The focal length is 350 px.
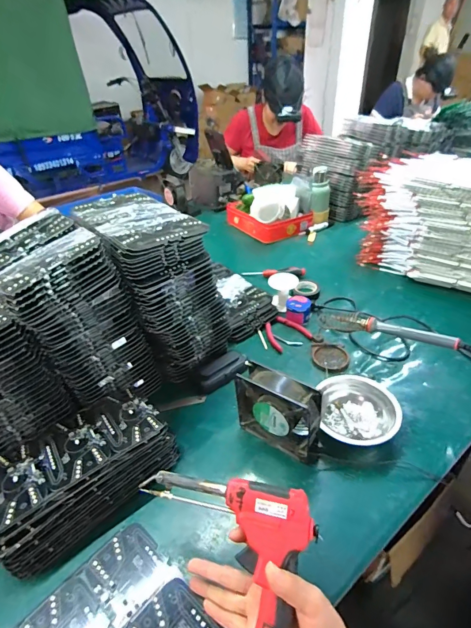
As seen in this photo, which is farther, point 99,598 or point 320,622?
point 99,598

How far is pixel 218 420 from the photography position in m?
0.582

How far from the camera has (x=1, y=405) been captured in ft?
1.562

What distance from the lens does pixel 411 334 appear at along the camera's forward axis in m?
0.559

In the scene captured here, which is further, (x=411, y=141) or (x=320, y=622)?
(x=411, y=141)

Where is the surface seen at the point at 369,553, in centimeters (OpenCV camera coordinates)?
(15.7, 28.0, 40.9)

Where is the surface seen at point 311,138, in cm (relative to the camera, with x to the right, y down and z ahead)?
(27.0, -62.5, 124.6)

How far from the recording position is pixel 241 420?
1.832ft

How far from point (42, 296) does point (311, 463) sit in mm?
430

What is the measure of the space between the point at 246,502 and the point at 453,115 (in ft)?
6.743

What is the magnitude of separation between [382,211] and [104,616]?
0.939 m

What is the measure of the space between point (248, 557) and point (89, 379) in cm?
34.6

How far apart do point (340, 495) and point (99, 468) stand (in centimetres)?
31.9

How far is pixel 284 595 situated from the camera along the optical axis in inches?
12.17

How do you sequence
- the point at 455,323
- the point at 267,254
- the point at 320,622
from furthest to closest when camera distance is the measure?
the point at 267,254, the point at 455,323, the point at 320,622

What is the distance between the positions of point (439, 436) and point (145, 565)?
0.437m

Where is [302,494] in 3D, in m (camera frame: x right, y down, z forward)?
(0.068, 0.183, 0.354)

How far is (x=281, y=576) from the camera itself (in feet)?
1.025

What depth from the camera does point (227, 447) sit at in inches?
21.28

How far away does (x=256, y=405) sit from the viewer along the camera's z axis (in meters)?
0.503

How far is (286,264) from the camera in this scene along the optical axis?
39.84 inches

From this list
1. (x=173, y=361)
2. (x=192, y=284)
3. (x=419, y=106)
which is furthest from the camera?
(x=419, y=106)

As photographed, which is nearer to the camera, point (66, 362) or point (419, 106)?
point (66, 362)
